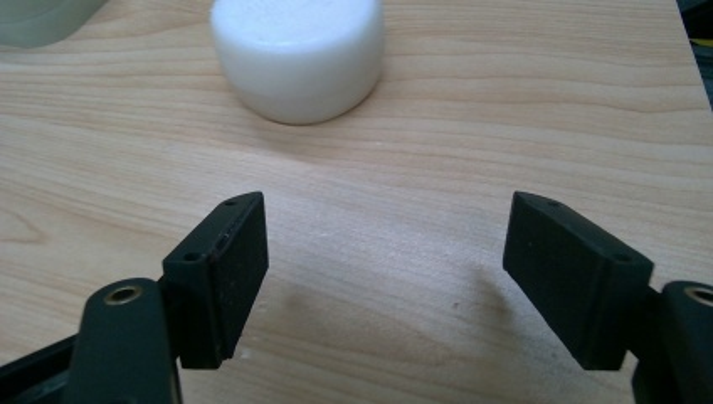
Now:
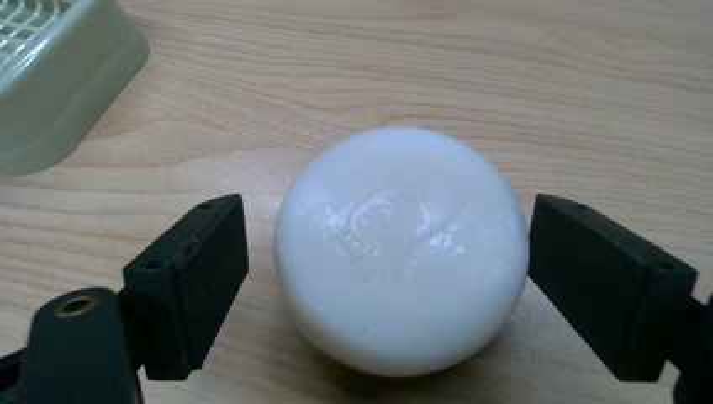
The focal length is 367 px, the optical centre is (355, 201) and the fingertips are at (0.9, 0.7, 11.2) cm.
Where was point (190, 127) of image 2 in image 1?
[165, 13]
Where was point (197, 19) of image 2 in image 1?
out of view
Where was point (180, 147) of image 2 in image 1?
[157, 24]
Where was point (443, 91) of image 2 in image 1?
out of view
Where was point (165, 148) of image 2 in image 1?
[146, 26]
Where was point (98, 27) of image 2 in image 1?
out of view
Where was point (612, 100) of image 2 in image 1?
out of view
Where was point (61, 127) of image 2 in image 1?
[66, 8]
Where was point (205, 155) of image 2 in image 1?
[176, 27]
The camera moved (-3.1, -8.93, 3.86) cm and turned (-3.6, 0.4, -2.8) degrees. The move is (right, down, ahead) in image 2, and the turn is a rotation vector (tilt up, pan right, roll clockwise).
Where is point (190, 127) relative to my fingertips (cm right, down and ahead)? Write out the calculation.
Same point in image 1: (165, 13)
Lens distortion: small
Corrected for the turn = (165, 13) rotated by (3.6, -0.4, 2.8) degrees = (165, -28)
Parallax in y = -28 - 127 = -155 px
Pixels from centre = -28 - 201 = -229 px
Depth = (focal length * move down - pixels from centre * move ahead) / parallax = (367 * (-8.93) - (-229) * 3.86) / (-155) = (-3277.31 - (-883.94)) / (-155) = -2393.37 / (-155) = 15.4 cm
Right of the camera = (x - centre x) * depth / focal length = (190 - 355) * 15.4 / 367 = -6.9 cm
Down from the camera = (y - centre y) * depth / focal length = (127 - 201) * 15.4 / 367 = -3.1 cm
Offset = (right, down, depth) - fingertips = (-6.9, -3.1, 15.4) - (0.9, 0.7, 11.2) = (-7.8, -3.8, 4.2) cm
Is that point where the fingertips would close? no
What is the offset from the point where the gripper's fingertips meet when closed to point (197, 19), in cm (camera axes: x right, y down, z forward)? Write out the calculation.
Same point in image 1: out of view, so can't triangulate
Estimated depth ~ 18.5 cm
Right of the camera ~ -8.1 cm
Down from the camera ~ -9.3 cm
Offset = (right, down, depth) - fingertips = (-8.1, -9.3, 18.5) - (0.9, 0.7, 11.2) = (-9.0, -10.0, 7.3) cm
Is that point where the fingertips would close? no
